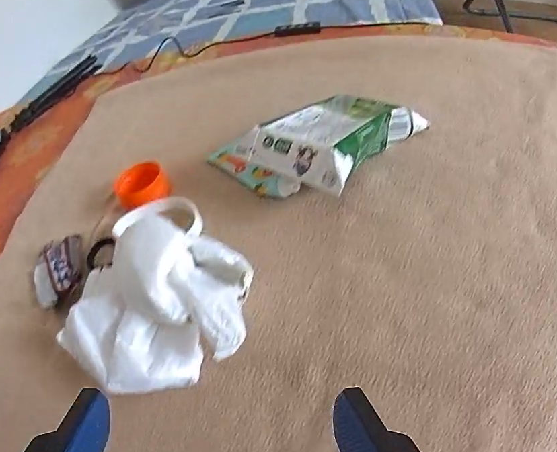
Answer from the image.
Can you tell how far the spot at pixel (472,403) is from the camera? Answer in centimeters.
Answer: 18.8 centimeters
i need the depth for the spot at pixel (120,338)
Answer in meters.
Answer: 0.220 meters
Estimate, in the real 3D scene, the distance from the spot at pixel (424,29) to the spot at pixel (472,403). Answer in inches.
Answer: 20.9 inches
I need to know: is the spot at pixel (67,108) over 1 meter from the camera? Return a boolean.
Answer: false
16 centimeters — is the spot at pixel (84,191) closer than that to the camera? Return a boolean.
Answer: false
